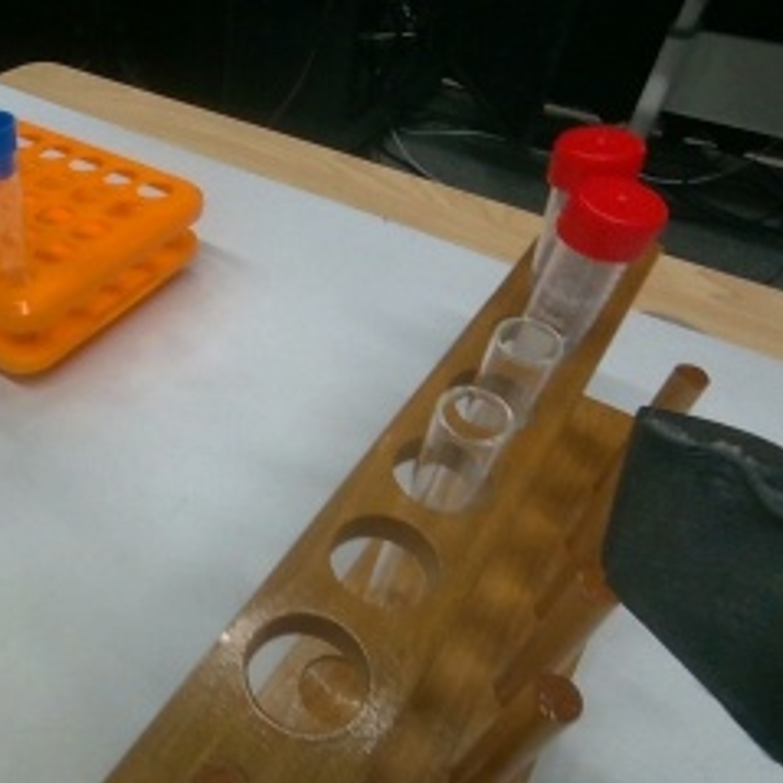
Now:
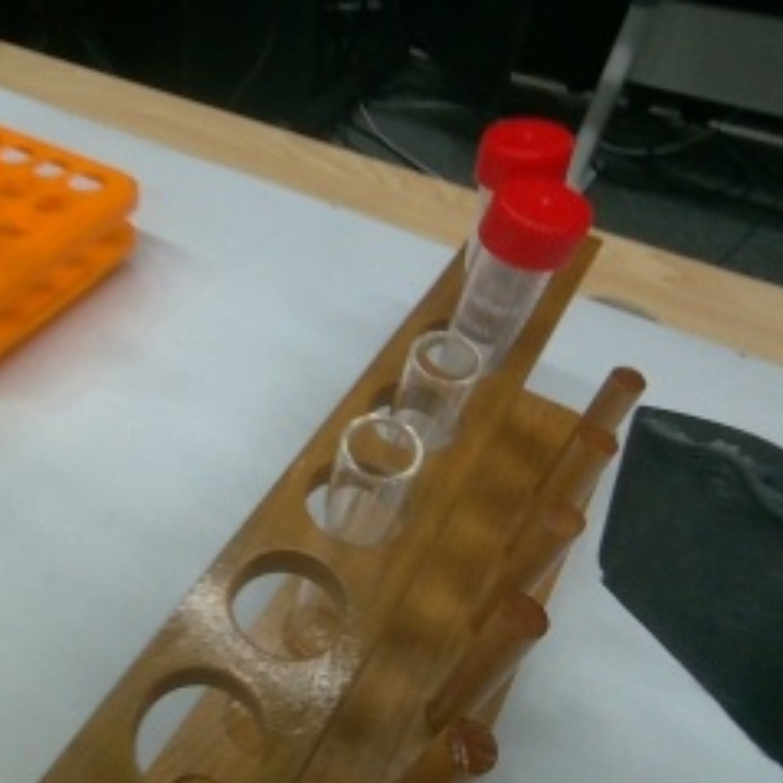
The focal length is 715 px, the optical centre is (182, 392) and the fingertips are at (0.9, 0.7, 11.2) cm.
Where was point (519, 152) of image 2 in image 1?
[592, 155]
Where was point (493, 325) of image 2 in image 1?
[564, 318]
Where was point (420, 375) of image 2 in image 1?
[504, 355]
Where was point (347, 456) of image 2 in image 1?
[441, 423]
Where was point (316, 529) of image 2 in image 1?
[404, 496]
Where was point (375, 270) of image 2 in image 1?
[427, 281]
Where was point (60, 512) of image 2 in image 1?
[131, 499]
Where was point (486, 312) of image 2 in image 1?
[559, 305]
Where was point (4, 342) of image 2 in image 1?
[76, 338]
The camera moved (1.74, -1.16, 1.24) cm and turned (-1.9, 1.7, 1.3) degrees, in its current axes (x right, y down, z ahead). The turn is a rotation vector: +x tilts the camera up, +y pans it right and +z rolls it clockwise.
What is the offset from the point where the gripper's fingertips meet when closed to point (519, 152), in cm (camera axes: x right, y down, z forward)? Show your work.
Same point in image 1: (592, 155)
Lens distortion: small
With the camera's turn undone = (592, 155) rotated by (1.9, -1.7, -1.3) degrees = (563, 123)
Parallax in x = 563 - 519 = 44 px
Pixels from centre = 563 - 182 = 381 px
Depth = (focal length * move right - pixels from centre * move ahead) / parallax = (715 * 1.74 - 381 * 1.24) / 44 = (1244.1 - 472.44) / 44 = 771.66 / 44 = 17.5 cm
Right of the camera = (x - centre x) * depth / focal length = (519 - 182) * 17.5 / 715 = 8.2 cm
Down from the camera = (y - centre y) * depth / focal length = (152 - 392) * 17.5 / 715 = -5.9 cm
Offset = (right, down, depth) - fingertips = (8.2, -5.9, 17.5) - (0.9, 0.7, 11.2) = (7.3, -6.6, 6.3) cm
Between the fingers? no
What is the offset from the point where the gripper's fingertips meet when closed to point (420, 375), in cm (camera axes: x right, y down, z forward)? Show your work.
Same point in image 1: (504, 355)
Lens distortion: small
With the camera's turn undone = (504, 355) rotated by (1.9, -1.7, -1.3) degrees = (478, 325)
Parallax in x = 478 - 420 = 58 px
Pixels from centre = 478 - 182 = 296 px
Depth = (focal length * move right - pixels from centre * move ahead) / parallax = (715 * 1.74 - 296 * 1.24) / 58 = (1244.1 - 367.04) / 58 = 877.06 / 58 = 15.1 cm
Right of the camera = (x - centre x) * depth / focal length = (420 - 182) * 15.1 / 715 = 5.0 cm
Down from the camera = (y - centre y) * depth / focal length = (375 - 392) * 15.1 / 715 = -0.4 cm
Offset = (right, down, depth) - fingertips = (5.0, -0.4, 15.1) - (0.9, 0.7, 11.2) = (4.1, -1.1, 3.9) cm
Between the fingers? no
